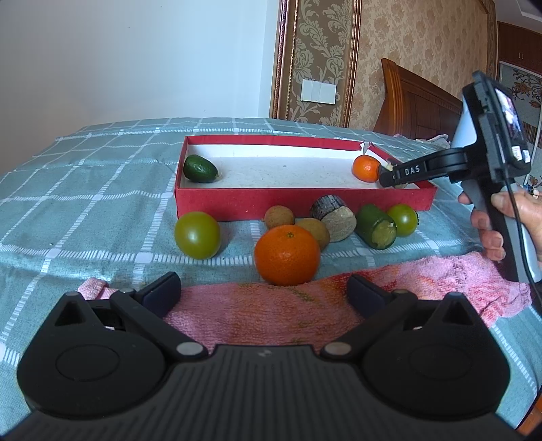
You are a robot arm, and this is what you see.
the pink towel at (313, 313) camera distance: 13 cm
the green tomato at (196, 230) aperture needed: 3 cm
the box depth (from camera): 33 cm
